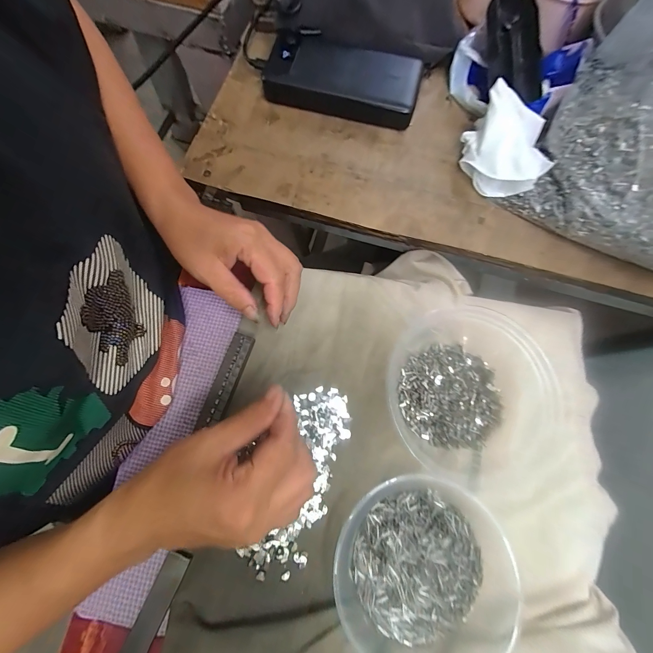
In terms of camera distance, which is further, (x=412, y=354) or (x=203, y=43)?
(x=203, y=43)

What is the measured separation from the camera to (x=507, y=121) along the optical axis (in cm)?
26.8

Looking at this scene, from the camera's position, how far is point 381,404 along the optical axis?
269 millimetres

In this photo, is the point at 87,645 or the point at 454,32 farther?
the point at 454,32

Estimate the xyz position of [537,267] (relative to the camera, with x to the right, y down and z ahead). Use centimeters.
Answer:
(19.4, -5.4, 27.7)

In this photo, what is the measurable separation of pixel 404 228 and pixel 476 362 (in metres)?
0.14

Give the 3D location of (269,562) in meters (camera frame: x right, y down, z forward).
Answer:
(-0.044, 0.182, 0.232)

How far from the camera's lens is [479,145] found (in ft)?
0.92

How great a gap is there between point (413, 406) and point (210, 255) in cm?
21.3

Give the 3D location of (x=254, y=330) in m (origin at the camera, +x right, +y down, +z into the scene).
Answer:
(-0.068, 0.003, 0.283)

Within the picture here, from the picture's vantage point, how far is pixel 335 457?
0.25 metres

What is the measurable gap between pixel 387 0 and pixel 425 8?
0.132 feet

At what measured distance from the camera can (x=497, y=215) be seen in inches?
11.41

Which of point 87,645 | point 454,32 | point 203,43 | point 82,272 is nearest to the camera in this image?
point 82,272

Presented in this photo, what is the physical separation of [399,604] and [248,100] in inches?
18.60

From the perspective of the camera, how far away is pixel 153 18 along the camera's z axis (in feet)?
1.49

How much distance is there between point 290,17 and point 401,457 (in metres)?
0.43

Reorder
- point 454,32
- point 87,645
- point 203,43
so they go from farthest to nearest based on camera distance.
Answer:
point 203,43 → point 454,32 → point 87,645

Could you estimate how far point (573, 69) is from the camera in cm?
27.3

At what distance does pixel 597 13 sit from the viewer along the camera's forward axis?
0.28 metres

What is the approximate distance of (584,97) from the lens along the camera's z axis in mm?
250

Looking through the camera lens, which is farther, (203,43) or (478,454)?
(203,43)

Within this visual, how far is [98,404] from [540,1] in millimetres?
544
